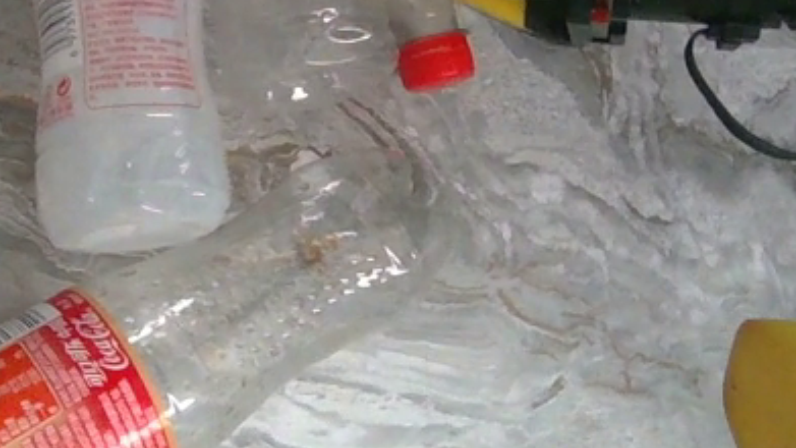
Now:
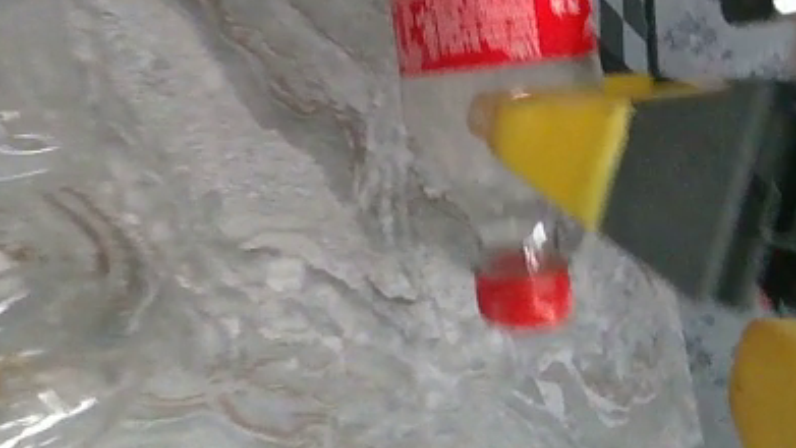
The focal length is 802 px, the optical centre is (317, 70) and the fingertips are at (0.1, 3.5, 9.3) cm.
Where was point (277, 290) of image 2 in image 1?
[541, 201]
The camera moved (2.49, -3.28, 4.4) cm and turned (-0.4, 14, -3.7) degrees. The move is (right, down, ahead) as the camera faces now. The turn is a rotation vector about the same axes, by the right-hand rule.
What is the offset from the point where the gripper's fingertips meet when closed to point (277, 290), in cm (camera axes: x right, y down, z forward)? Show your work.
Match in image 1: (541, 201)
Lens distortion: small
With the camera's turn undone = (541, 201) rotated by (0.4, -14, 3.7) degrees = (331, 198)
Shift in y = 198 − 290 = -92 px
Pixels from centre = 198 − 70 = 128 px
Depth = (focal length × move down − pixels from centre × move ahead) ÷ shift = (802 × (-3.28) − 128 × 4.4) ÷ (-92) = (-2630.56 − 563.2) ÷ (-92) = -3193.76 ÷ (-92) = 34.7 cm
Right of the camera = (x − centre x) × depth ÷ focal length = (277 − 317) × 34.7 ÷ 802 = -1.7 cm
Down from the camera = (y − centre y) × depth ÷ focal length = (290 − 70) × 34.7 ÷ 802 = 9.5 cm
From the fingertips = (right, down, depth) − fingertips = (-1.7, 9.5, 34.7) − (0.1, 3.5, 9.3) = (-1.8, 6.0, 25.4) cm
Would the fingertips close on that exact spot? no
